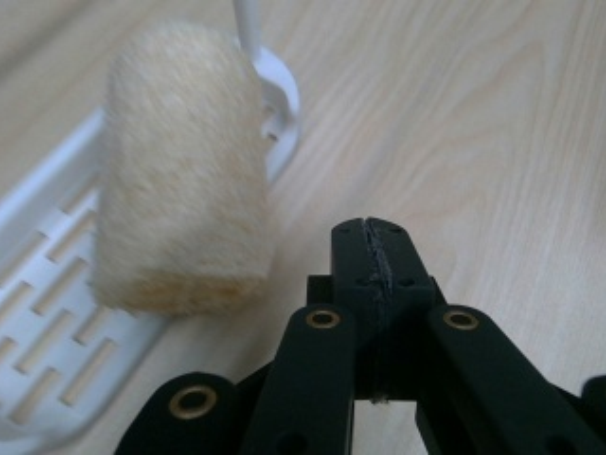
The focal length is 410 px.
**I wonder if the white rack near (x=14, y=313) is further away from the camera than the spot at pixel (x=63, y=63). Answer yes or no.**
no

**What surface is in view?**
It is a light surface with a wood-grain pattern.

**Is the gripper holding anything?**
No, the gripper's jaws are closed with nothing between them.

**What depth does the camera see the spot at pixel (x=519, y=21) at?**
0.202 m

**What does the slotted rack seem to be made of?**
It seems to be made of white plastic.

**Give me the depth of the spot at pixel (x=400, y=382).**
0.078 m

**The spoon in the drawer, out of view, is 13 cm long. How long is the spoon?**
13 cm

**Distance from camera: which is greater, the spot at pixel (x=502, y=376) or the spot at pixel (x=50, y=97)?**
the spot at pixel (x=50, y=97)

